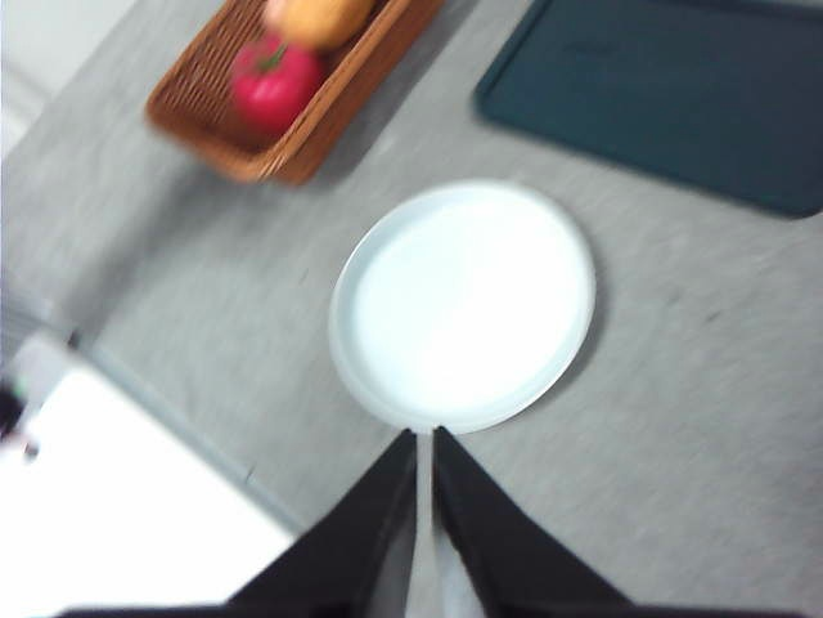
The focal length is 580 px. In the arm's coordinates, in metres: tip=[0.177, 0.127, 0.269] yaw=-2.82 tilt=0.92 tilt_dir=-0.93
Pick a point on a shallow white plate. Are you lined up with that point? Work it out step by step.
Shallow white plate: at (464, 299)
Going straight down, the gripper lands at: (587, 555)
Gap right in the picture ≈ -0.060 m
Gap up in the picture ≈ 0.167 m
Picture right, in the arm's axes = (cos(yaw), sin(yaw)) = (cos(-2.82), sin(-2.82)) = (-0.949, -0.316)
Picture up, in the arm's axes = (-sin(yaw), cos(yaw)) = (0.316, -0.949)
Move = gap right · picture right + gap up · picture up = -0.060 · (-0.949, -0.316) + 0.167 · (0.316, -0.949) = (0.110, -0.140) m
Target = tip + move = (0.177, 0.127) + (0.110, -0.140) = (0.287, -0.013) m
Length of the move = √(0.110² + (-0.140)²) = 0.178 m
Lined up (within 0.02 m)? 0.178 ≥ 0.02, so no
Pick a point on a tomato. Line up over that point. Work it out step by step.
Tomato: at (275, 76)
Going straight down, the gripper lands at: (587, 555)
Gap right in the picture ≈ -0.191 m
Gap up in the picture ≈ 0.358 m
Picture right, in the arm's axes = (cos(yaw), sin(yaw)) = (cos(-2.82), sin(-2.82)) = (-0.949, -0.316)
Picture up, in the arm's axes = (-sin(yaw), cos(yaw)) = (0.316, -0.949)
Move = gap right · picture right + gap up · picture up = -0.191 · (-0.949, -0.316) + 0.358 · (0.316, -0.949) = (0.294, -0.279) m
Target = tip + move = (0.177, 0.127) + (0.294, -0.279) = (0.471, -0.152) m
Length of the move = √(0.294² + (-0.279)²) = 0.405 m
Lined up already (within 0.02 m)? 0.405 ≥ 0.02, so no
